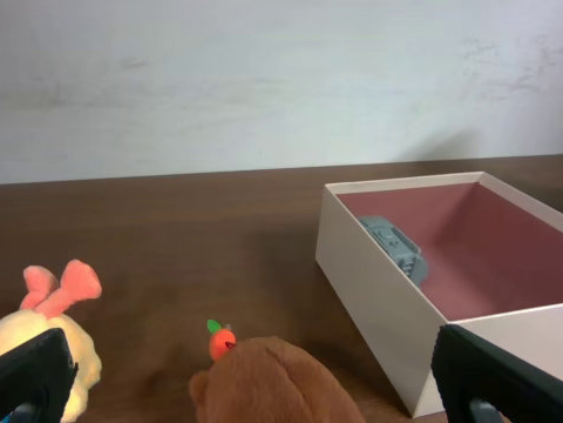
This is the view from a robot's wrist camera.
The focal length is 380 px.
Input: distance from camera to the point at (127, 233)?
Output: about 17.9 inches
Input: depth from camera for the point at (399, 263)
Output: about 12.7 inches
Input: Work out whether the point at (275, 279) or the point at (237, 188) is the more distant one.
Output: the point at (237, 188)
Input: What's the depth of the point at (40, 168) in this frame?
Output: about 21.8 inches
Input: From the point at (275, 279), how far is the point at (116, 212)?
Output: about 9.7 inches
